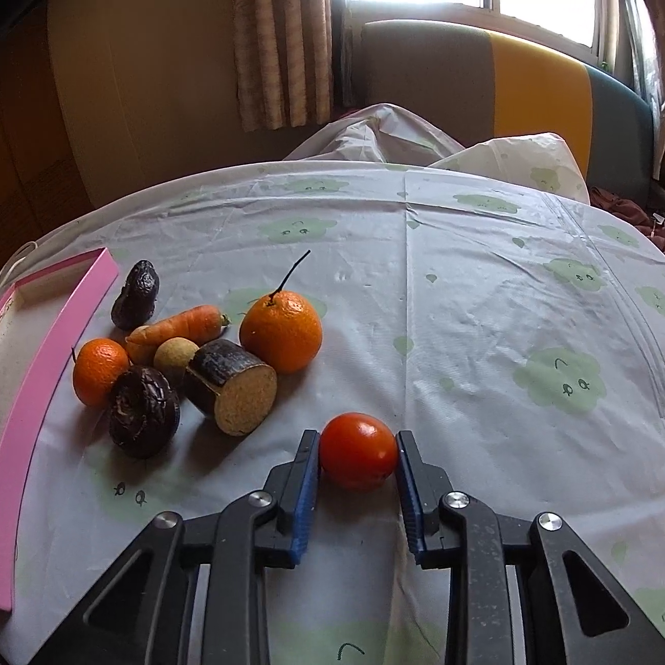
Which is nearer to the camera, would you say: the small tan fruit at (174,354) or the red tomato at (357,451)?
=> The red tomato is the nearer one.
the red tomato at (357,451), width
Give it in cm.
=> Looks like 2.8 cm.
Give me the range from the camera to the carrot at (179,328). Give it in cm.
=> Its depth is about 15.0 cm.
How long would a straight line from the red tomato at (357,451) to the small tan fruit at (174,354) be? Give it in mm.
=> Approximately 102 mm.
